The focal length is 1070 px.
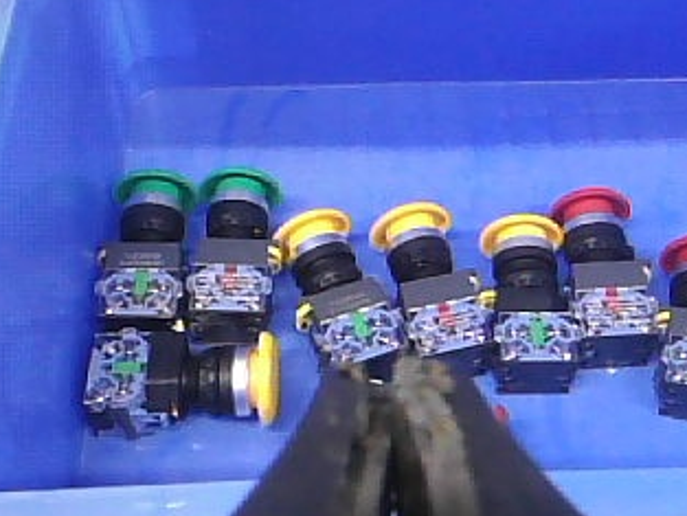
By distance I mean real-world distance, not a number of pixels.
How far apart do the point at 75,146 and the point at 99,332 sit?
7.9cm

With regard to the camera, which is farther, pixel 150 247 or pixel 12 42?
pixel 150 247

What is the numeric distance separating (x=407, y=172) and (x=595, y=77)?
0.122 meters

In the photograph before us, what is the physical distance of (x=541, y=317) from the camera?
455 millimetres

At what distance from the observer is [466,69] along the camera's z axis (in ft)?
1.856

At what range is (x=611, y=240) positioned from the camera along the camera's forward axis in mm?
479

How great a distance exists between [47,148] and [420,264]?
0.541ft

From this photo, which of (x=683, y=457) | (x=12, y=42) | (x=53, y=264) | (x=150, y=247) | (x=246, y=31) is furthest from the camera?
(x=246, y=31)

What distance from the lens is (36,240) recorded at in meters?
0.395

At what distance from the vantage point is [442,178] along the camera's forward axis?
1.759 feet

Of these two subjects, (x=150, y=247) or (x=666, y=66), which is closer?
(x=150, y=247)

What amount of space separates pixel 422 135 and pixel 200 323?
0.545 ft

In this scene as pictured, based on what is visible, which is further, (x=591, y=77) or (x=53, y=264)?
(x=591, y=77)

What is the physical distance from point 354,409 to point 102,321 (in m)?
0.366

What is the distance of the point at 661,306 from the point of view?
18.85 inches

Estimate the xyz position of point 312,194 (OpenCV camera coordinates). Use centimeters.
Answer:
(-1.5, -3.1, 53.1)

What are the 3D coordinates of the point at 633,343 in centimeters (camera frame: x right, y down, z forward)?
(12.3, 3.6, 45.7)

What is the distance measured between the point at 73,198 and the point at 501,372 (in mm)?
191

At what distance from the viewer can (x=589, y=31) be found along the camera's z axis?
0.545m

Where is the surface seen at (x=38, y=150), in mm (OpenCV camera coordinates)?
(-112, -40, 399)

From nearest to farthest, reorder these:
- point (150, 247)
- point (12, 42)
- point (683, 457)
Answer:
point (12, 42) → point (683, 457) → point (150, 247)

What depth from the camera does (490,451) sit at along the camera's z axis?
0.094 m

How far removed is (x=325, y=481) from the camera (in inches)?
3.56
